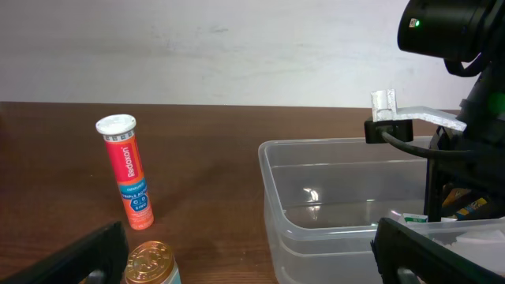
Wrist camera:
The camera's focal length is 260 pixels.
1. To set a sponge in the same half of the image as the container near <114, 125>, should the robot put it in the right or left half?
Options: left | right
left
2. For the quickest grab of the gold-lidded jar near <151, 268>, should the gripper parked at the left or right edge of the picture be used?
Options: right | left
left
